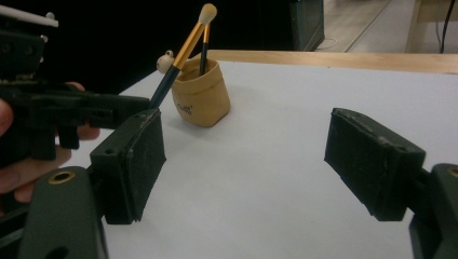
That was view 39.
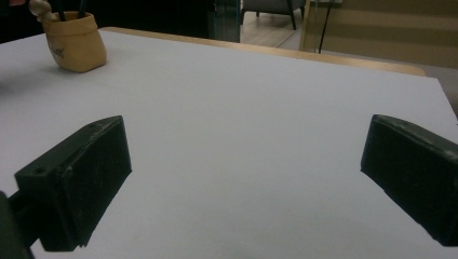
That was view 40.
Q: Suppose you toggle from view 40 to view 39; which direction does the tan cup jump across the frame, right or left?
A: right
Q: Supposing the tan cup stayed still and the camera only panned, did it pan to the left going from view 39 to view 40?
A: no
